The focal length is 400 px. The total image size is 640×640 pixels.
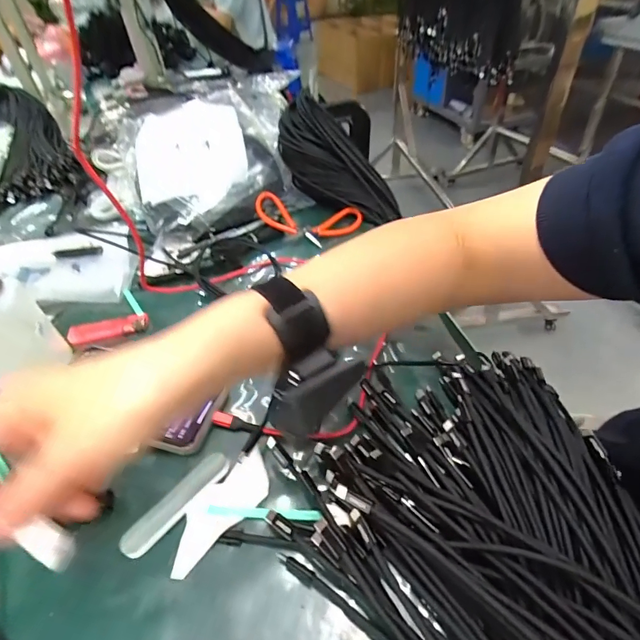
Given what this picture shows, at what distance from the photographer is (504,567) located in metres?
0.22

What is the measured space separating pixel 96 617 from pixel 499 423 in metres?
0.29

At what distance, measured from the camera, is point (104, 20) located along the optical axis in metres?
1.55

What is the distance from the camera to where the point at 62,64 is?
112.9cm

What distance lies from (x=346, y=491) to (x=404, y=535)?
42mm

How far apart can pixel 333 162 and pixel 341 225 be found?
87mm

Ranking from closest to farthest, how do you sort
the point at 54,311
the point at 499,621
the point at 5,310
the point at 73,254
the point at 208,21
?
the point at 499,621
the point at 5,310
the point at 54,311
the point at 73,254
the point at 208,21

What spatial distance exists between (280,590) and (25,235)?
62.6cm

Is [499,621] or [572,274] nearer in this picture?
[499,621]

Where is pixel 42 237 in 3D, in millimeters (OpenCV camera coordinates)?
(-407, -120, 593)

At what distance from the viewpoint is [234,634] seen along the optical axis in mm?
239

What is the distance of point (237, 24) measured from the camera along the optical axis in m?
2.07

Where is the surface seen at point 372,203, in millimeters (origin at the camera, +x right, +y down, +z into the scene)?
(73, -161, 561)

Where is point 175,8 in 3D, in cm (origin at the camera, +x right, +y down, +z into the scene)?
(-41.1, -88.7, 114.9)

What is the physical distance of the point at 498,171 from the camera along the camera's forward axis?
8.297 ft

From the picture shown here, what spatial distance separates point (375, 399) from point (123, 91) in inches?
49.51

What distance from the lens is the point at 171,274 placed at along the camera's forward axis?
510 mm

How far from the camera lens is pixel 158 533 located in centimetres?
27.7

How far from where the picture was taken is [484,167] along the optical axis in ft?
8.17

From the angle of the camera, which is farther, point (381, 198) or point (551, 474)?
point (381, 198)

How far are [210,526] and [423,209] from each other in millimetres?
2626

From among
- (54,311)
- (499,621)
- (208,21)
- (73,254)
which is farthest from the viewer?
(208,21)

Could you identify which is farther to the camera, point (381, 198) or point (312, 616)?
point (381, 198)
